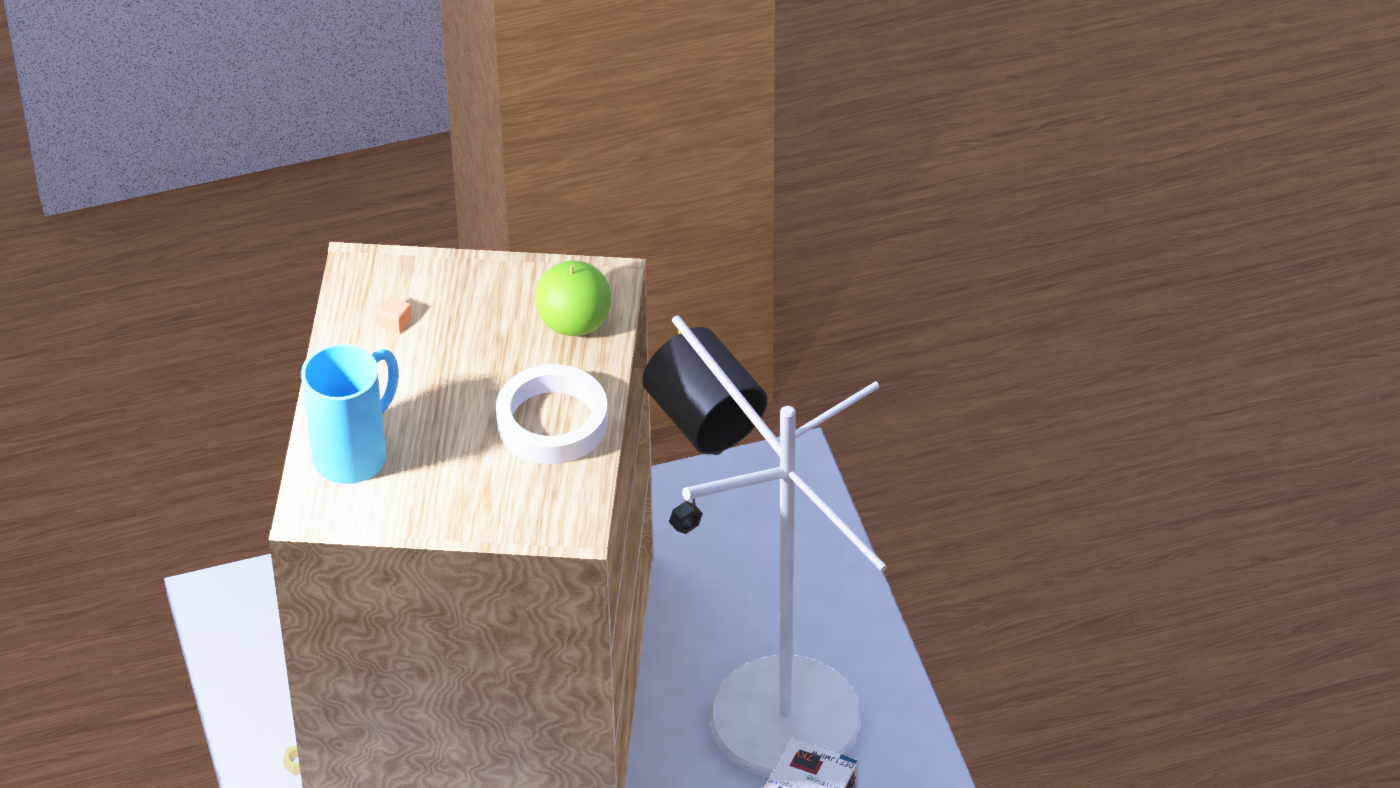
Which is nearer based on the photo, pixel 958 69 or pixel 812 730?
pixel 812 730

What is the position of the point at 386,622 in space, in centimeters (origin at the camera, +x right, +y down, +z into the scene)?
(-28.6, 20.8, 372.5)

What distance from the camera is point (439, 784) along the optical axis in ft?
12.796

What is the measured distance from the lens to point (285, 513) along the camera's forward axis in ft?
12.053

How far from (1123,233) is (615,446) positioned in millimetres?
2066

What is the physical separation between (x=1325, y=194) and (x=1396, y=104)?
0.711ft

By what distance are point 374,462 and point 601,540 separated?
22.2cm

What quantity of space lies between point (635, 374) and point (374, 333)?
0.288 meters

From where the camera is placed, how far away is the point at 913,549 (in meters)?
5.280

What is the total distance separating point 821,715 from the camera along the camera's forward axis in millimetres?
4041

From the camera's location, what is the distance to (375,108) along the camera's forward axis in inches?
225.81

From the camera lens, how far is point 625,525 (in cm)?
384.5

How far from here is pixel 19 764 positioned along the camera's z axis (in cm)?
506.0

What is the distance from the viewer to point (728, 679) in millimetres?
4073

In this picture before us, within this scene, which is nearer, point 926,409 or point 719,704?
point 719,704

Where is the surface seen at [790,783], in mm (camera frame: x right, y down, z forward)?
(85, 368, 3861)

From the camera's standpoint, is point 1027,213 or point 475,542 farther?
point 1027,213

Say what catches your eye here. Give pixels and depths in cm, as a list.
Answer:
- cube (394, 315): 380.7 cm
